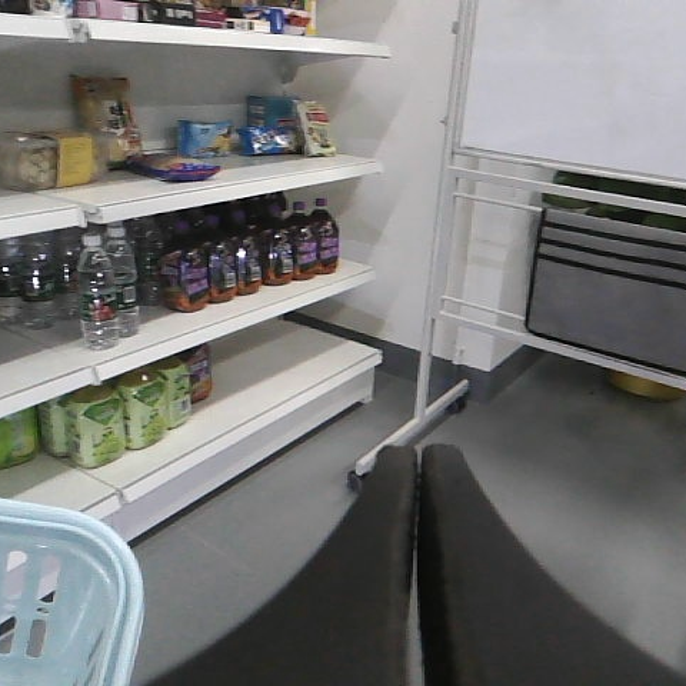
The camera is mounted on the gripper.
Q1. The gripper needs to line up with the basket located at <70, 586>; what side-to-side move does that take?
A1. left 17.5 centimetres

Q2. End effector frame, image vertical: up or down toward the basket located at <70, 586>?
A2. down

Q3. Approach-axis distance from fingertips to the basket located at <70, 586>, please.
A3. 19.2 centimetres

